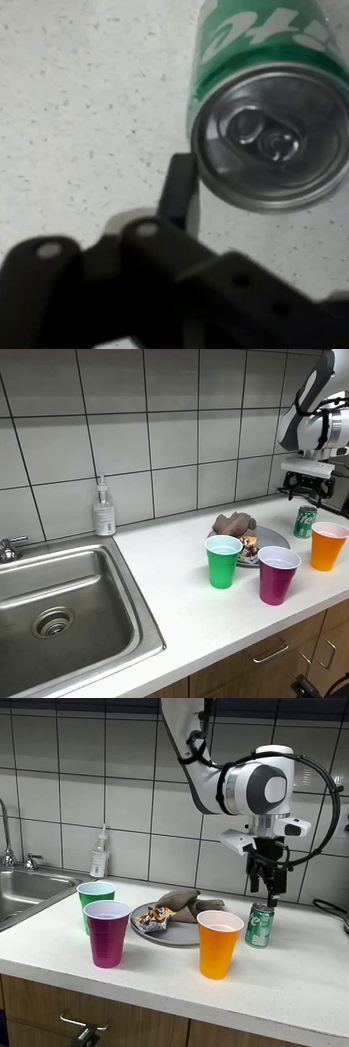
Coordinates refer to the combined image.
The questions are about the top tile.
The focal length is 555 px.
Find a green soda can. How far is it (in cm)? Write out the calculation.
Position in the image: (277, 86)
Endpoints: (186, 122), (344, 63)
Size in the image = √((344 − 186)² + (122 − 63)²) = 169 px
Real size ≈ 5.0 cm
Depth = focal length × real size ÷ size in the image = 555 × 5.0 ÷ 169 = 16.4 cm
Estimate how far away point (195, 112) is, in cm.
16.2
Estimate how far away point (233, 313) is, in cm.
8.4
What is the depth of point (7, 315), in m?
0.088
